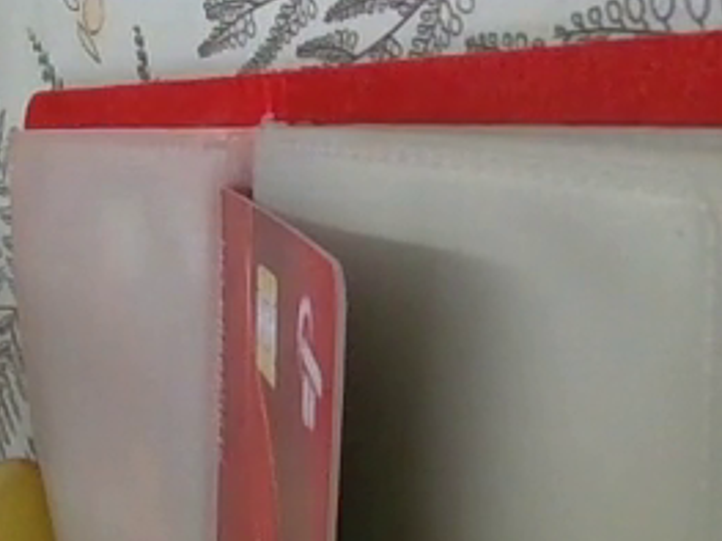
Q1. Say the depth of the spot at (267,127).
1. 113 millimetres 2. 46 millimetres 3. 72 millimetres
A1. 1. 113 millimetres

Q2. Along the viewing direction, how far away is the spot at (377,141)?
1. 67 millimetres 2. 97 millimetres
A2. 2. 97 millimetres

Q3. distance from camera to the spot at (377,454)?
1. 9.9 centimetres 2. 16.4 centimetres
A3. 1. 9.9 centimetres

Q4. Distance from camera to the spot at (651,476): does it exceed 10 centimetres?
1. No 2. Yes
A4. 1. No

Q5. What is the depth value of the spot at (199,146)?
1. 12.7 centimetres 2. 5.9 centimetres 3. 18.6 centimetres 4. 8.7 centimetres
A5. 1. 12.7 centimetres

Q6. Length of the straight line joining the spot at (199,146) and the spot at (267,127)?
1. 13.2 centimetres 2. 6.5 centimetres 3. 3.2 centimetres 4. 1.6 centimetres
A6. 4. 1.6 centimetres

